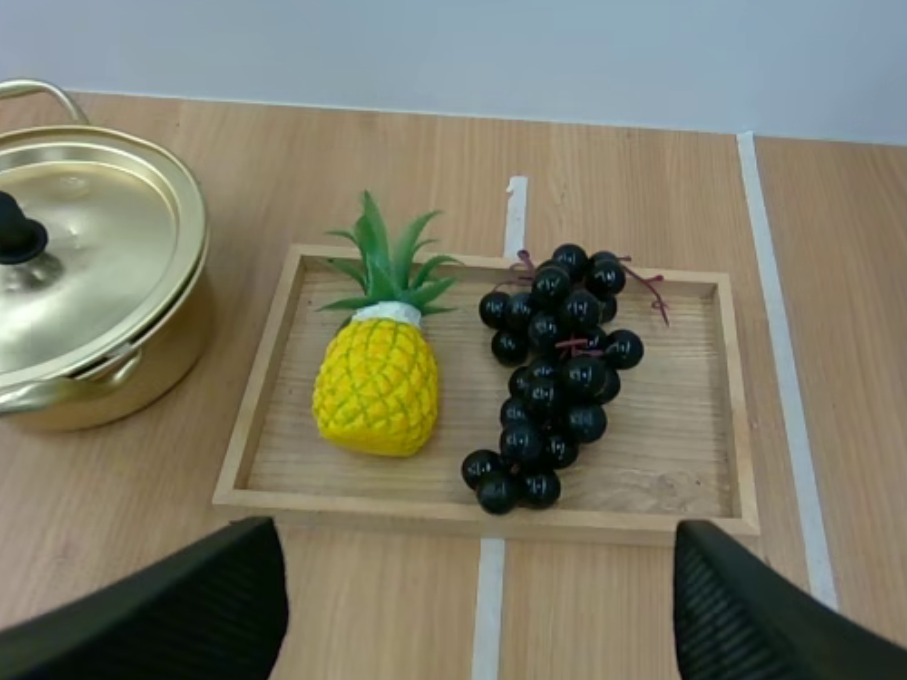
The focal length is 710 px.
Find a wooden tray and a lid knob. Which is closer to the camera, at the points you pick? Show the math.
Wooden tray: at (672, 459), depth ≈ 37.2 cm
Lid knob: at (15, 238), depth ≈ 32.4 cm
Depths: 32.4 < 37.2
Closer to the camera: lid knob
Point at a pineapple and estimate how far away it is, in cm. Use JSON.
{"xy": [374, 401], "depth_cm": 31.9}
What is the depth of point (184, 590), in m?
0.088
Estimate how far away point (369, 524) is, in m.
0.344
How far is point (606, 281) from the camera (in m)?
0.376
